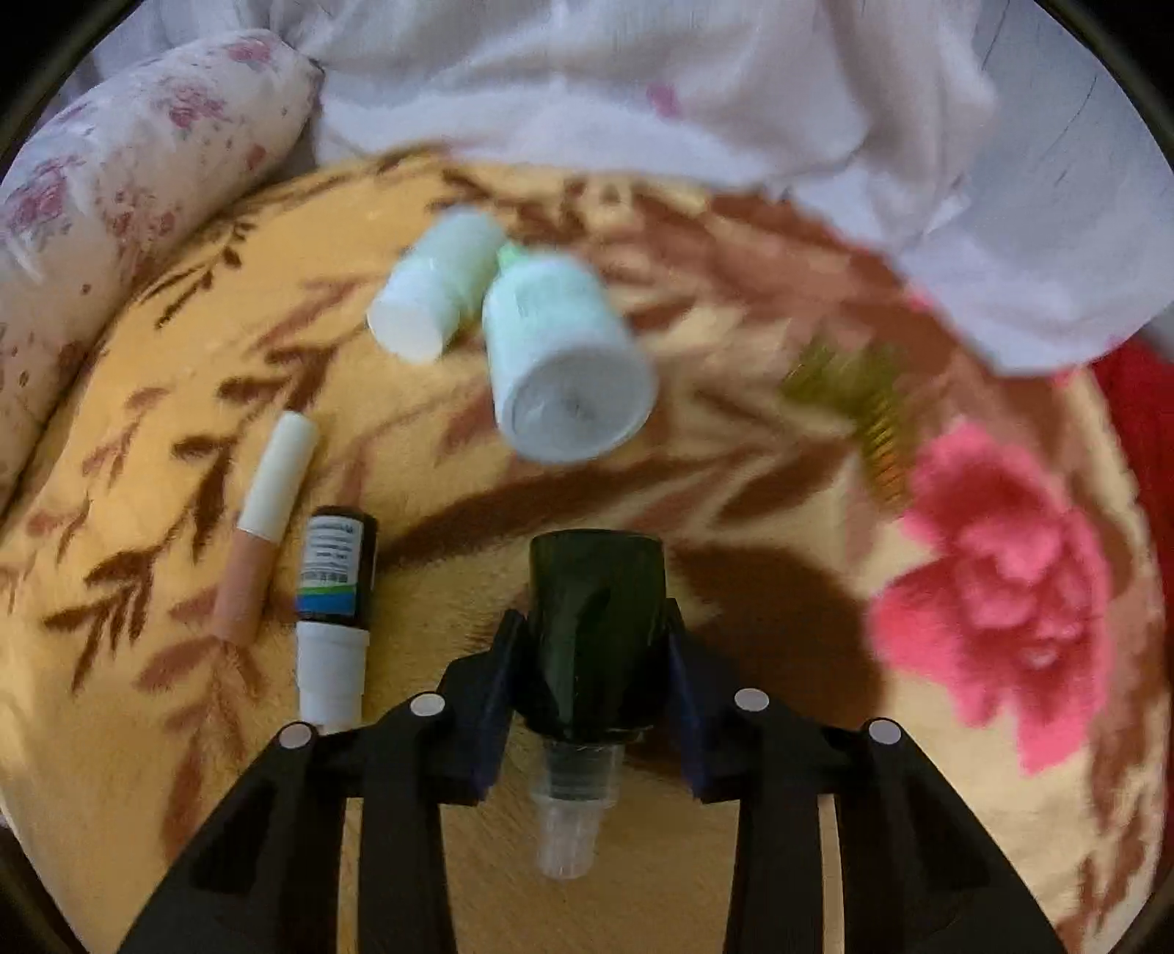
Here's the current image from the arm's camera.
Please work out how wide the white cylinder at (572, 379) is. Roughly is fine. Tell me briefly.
Approximately 42 millimetres.
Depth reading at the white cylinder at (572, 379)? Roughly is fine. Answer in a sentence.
That's 117 millimetres.
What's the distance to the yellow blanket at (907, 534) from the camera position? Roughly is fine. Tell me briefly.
141 millimetres.
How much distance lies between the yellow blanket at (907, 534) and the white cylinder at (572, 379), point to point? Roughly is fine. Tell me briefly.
135 millimetres
